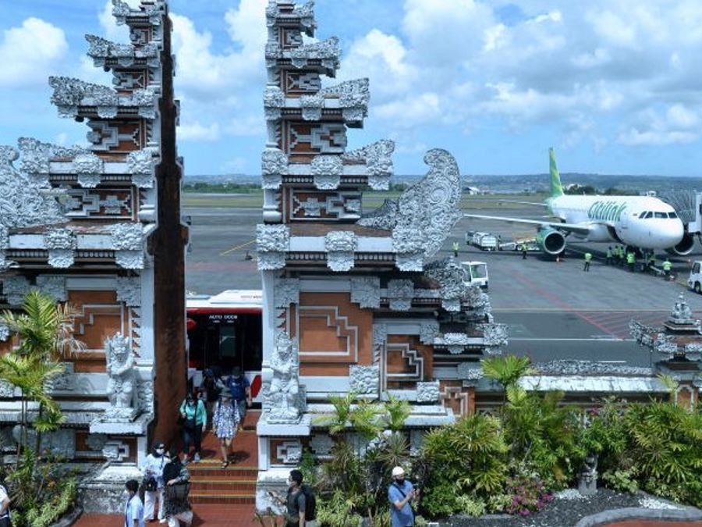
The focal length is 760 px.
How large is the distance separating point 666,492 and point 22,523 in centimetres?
964

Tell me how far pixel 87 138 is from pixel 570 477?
9.92m

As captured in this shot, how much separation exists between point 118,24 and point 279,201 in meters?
4.23

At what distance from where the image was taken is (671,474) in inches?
455

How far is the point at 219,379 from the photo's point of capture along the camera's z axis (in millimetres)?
15711

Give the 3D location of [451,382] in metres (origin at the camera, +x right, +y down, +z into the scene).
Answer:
(1.70, 2.02, 12.87)

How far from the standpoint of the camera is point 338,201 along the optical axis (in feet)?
43.0

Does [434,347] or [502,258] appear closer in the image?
[434,347]

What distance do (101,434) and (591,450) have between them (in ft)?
26.1

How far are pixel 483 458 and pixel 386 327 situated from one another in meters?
2.66

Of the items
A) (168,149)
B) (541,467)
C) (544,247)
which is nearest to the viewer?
(541,467)

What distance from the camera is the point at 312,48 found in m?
12.9

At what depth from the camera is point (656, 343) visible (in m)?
13.0

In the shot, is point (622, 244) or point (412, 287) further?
point (622, 244)

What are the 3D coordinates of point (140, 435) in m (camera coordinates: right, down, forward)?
(-3.38, 2.76, 12.41)

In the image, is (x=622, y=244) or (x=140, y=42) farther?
(x=622, y=244)

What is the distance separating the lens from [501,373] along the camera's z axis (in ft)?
40.0

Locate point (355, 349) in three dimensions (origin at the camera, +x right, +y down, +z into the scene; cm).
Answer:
(7, 141, 1255)

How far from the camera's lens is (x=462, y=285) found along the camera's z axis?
1265 centimetres

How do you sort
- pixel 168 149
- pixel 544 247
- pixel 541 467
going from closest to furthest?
pixel 541 467
pixel 168 149
pixel 544 247

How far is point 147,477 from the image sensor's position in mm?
11439

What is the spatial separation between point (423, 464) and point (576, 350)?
63.9 ft

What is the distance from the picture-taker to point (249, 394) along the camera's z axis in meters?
16.4
